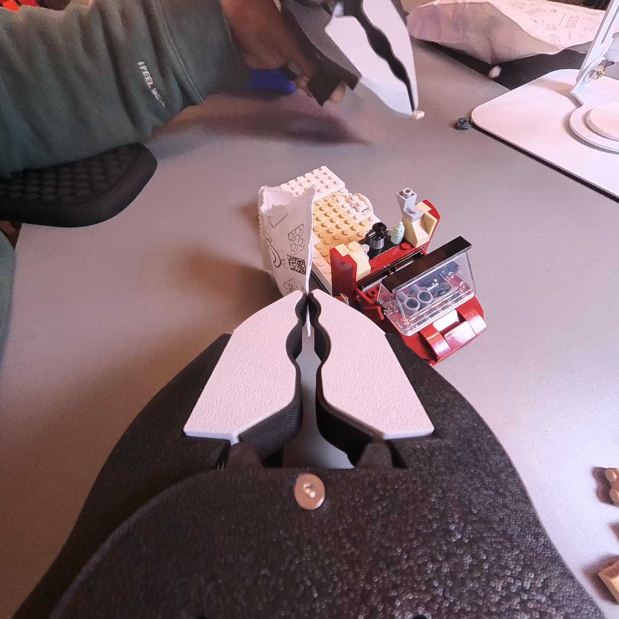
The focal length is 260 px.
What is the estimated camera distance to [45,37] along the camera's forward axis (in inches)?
8.79

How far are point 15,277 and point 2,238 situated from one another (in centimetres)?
4.8

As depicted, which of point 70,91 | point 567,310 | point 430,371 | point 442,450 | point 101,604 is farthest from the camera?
point 70,91

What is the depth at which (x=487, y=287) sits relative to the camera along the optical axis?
182mm

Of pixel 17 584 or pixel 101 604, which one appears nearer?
pixel 101 604

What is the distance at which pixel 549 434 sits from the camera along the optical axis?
0.137 metres

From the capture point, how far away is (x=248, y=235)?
230 millimetres

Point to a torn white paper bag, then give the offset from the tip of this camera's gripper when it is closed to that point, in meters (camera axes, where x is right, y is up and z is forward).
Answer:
(288, 241), offset (-0.011, 0.027, -0.011)

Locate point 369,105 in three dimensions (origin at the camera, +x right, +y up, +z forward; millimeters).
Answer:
(73, 248, 316)

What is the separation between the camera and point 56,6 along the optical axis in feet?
3.055

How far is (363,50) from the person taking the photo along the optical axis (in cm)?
20.1

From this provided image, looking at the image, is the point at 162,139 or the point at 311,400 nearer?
the point at 311,400

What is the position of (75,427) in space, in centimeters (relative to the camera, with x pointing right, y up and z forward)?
(-14.6, -7.4, 16.2)

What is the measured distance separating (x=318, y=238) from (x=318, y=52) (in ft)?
0.462

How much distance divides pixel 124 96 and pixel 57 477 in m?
0.321

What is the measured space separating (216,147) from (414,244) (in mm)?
274

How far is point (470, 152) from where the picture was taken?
0.256 metres

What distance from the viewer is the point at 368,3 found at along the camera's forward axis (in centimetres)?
19.8
